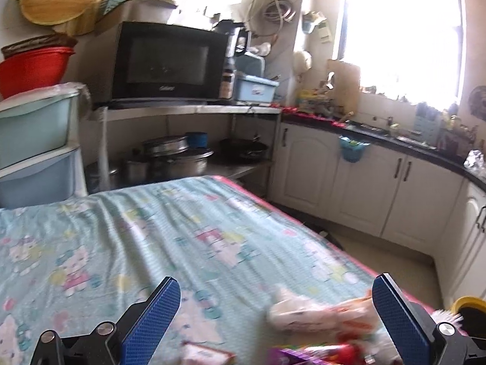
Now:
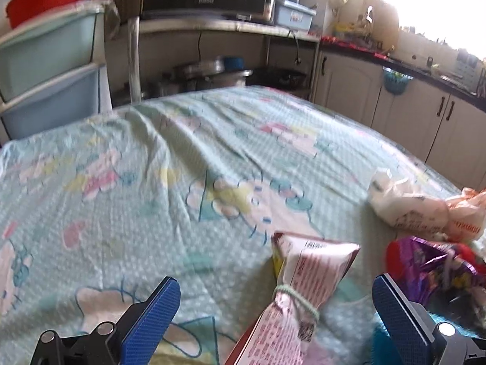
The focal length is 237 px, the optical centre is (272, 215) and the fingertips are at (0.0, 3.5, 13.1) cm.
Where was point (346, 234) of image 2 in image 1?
[243, 338]
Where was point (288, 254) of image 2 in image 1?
[185, 358]
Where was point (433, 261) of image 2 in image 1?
out of view
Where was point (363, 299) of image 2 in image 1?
out of view
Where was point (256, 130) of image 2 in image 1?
[194, 238]
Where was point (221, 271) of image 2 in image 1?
[154, 360]
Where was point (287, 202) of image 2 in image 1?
[204, 311]
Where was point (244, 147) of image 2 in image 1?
[181, 258]
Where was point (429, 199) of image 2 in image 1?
[311, 311]
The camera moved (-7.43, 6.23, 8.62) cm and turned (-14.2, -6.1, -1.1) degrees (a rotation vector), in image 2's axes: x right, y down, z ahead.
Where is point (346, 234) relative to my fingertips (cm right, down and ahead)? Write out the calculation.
Match in image 1: (243, 338)
Lens distortion: too large to triangulate
Estimated depth ≈ 20.3 cm
Right of the camera ≈ 6.5 cm
Down from the camera ≈ 1.7 cm
From the fingertips = (right, down, depth) − fingertips = (6.5, 1.7, 20.3) − (0.0, 3.5, 13.1) = (6.5, -1.8, 7.2) cm
Would closing now pinch that exact spot? no
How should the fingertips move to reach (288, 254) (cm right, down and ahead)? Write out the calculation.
Match in image 1: (185, 358)
Lens distortion: too large to triangulate
Estimated depth ≈ 13.8 cm
Right of the camera = (x − centre x) × depth ÷ focal length = (288 − 272) × 13.8 ÷ 237 = 0.9 cm
Down from the camera = (y − centre y) × depth ÷ focal length = (254 − 215) × 13.8 ÷ 237 = 2.3 cm
From the fingertips = (right, down, depth) − fingertips = (0.9, 2.3, 13.8) − (0.0, 3.5, 13.1) = (0.9, -1.2, 0.7) cm
Would closing now pinch that exact spot? maybe
